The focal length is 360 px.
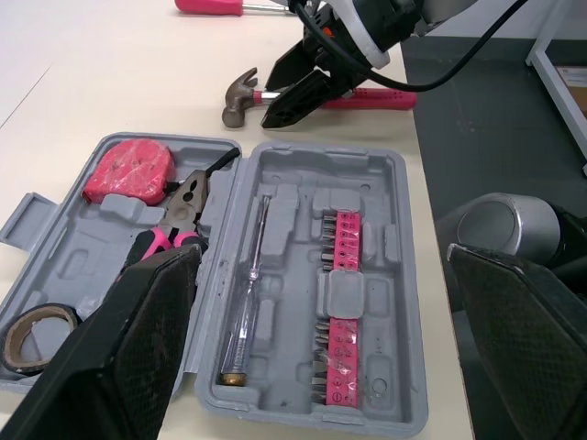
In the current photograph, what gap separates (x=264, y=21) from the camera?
1.449ft

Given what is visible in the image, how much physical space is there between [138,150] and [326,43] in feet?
0.54

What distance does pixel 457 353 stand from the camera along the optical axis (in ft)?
0.69

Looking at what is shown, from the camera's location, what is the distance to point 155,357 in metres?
0.07

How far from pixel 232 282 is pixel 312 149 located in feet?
0.40

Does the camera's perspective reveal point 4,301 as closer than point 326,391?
No

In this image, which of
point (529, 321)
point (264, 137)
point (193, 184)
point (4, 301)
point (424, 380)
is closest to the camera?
point (529, 321)

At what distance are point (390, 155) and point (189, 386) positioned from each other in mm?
206

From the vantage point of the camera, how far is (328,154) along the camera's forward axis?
27.8 centimetres

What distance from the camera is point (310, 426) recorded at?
173 mm

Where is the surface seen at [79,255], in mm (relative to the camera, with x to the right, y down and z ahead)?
(-148, 24, 243)

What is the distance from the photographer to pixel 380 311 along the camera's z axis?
0.22m

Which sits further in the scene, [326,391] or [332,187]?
[332,187]

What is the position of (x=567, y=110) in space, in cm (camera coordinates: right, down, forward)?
(85.4, -34.7, 113.4)

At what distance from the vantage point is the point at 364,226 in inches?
9.57

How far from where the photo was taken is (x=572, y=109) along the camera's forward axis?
112.8 cm

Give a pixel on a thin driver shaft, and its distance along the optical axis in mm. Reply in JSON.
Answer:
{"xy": [249, 285], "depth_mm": 223}

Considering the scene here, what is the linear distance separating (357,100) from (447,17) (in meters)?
0.10
